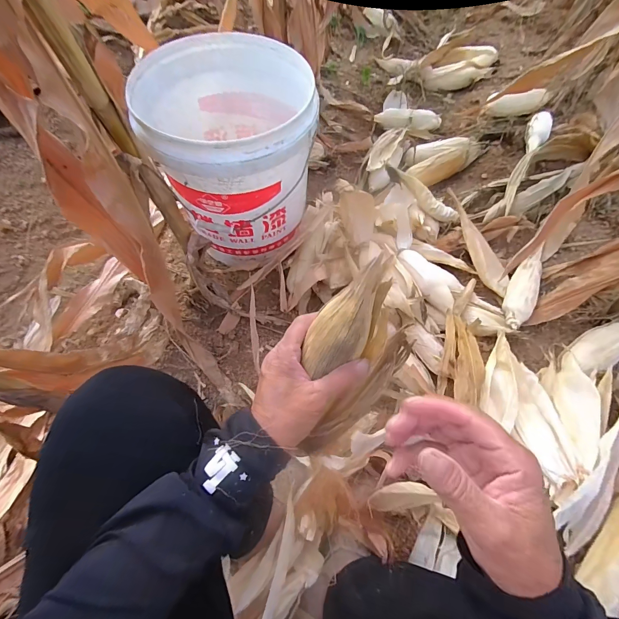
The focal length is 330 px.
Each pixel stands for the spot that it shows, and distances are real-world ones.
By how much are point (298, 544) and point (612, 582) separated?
407mm

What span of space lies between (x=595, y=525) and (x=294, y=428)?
49.2cm

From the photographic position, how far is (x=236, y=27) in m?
0.682

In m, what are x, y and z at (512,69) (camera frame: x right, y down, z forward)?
(0.666, -0.788, 1.056)

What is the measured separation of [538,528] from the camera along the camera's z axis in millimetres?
191

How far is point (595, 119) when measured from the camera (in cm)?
85.9

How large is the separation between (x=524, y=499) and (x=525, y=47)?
1561 millimetres

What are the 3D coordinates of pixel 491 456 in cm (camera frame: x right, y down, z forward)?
(11.8, 9.5, 21.1)

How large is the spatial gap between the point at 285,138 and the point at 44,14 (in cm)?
29.4

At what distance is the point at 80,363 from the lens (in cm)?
51.5

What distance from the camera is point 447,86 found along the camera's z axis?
3.783 feet

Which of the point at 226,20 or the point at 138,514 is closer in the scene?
the point at 138,514

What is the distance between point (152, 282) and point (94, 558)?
41.5 cm

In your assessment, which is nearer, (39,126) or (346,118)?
(39,126)

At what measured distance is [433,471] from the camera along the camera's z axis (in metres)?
0.194

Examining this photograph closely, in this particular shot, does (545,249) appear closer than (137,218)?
No

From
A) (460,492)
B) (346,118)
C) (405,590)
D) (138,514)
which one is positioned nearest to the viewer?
(460,492)

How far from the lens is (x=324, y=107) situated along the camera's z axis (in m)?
1.041

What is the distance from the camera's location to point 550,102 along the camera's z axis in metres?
0.961

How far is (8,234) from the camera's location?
0.917 metres

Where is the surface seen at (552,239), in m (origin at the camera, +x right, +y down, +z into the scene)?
(0.549, -0.158, 0.728)

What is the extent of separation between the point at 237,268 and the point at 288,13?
0.608 metres

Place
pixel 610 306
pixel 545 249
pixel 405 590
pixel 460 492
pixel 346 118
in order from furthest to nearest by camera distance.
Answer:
pixel 346 118 → pixel 545 249 → pixel 610 306 → pixel 405 590 → pixel 460 492
